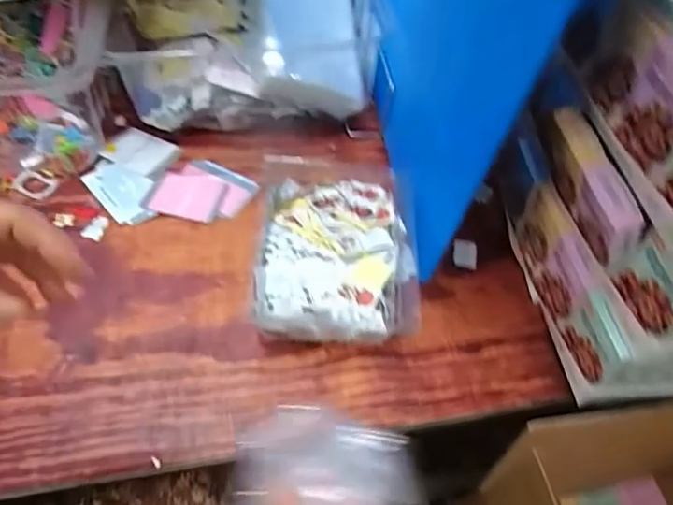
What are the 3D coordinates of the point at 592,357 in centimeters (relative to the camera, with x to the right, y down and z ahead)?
(22.3, 9.2, 45.8)

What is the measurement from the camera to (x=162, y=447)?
45.9 centimetres

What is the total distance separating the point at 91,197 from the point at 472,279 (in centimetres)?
44.1

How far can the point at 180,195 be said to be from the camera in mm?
614

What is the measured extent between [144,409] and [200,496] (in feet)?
0.30

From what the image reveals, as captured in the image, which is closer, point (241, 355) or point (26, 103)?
point (241, 355)

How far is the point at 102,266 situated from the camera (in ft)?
1.84

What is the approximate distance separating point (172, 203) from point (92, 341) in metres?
0.18

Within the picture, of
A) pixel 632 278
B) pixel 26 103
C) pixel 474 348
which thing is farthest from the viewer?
pixel 26 103

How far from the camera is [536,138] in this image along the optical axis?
0.53 metres

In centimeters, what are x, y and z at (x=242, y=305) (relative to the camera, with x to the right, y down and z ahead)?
(-9.6, 5.4, 53.7)

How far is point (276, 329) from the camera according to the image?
1.642 feet

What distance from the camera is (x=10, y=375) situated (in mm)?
480

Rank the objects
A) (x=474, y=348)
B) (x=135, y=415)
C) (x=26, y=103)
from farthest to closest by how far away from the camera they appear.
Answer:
1. (x=26, y=103)
2. (x=474, y=348)
3. (x=135, y=415)

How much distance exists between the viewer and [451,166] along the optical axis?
2.710 feet

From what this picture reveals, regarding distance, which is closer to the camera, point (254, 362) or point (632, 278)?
point (632, 278)

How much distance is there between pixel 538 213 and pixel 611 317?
0.468 feet

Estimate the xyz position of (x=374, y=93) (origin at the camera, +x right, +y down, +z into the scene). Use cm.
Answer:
(4.9, -20.6, 68.3)

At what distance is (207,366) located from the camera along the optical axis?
19.64 inches

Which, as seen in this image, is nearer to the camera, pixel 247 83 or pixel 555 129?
pixel 555 129

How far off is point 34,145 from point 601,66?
609 mm

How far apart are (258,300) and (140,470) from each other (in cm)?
17.7

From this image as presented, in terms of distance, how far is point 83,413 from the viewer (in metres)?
0.46
